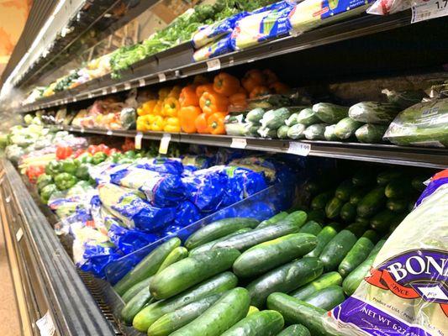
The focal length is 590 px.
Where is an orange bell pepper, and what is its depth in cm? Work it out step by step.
Pixel: (213, 102)
Edges: (199, 102), (228, 103)
Size in the image = √((228 - 199)² + (103 - 102)²) = 29 px
True size ≈ 7.6 cm
Distance = focal length · true size / size in the image = 590 · 7.6 / 29 = 154.6 cm
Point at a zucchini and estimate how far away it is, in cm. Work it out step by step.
Pixel: (183, 300)
Edges: (132, 323), (235, 275)
Size in the image = √((235 - 132)² + (323 - 275)²) = 114 px
True size ≈ 20.2 cm
Distance = focal length · true size / size in the image = 590 · 20.2 / 114 = 104.5 cm
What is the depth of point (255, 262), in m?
1.064
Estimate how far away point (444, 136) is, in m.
0.935
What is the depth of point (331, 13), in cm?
102.9
